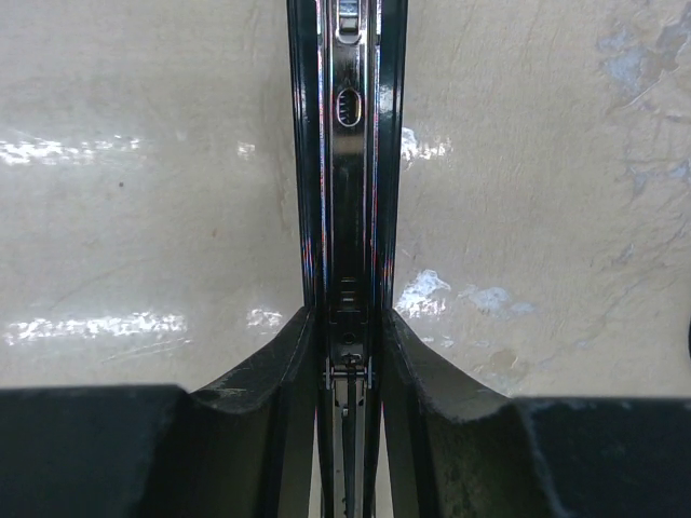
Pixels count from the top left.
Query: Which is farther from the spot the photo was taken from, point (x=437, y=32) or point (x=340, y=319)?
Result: Point (x=437, y=32) lies farther out.
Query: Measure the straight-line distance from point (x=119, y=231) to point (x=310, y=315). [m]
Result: About 0.107 m apart.
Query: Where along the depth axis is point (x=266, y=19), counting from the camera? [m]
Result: The depth is 0.168 m.
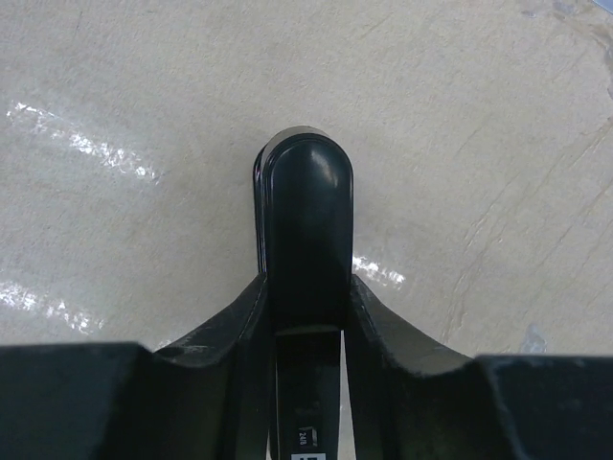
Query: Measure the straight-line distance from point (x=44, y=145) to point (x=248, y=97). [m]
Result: About 0.088 m apart.
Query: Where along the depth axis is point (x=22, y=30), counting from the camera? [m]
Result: The depth is 0.153 m.
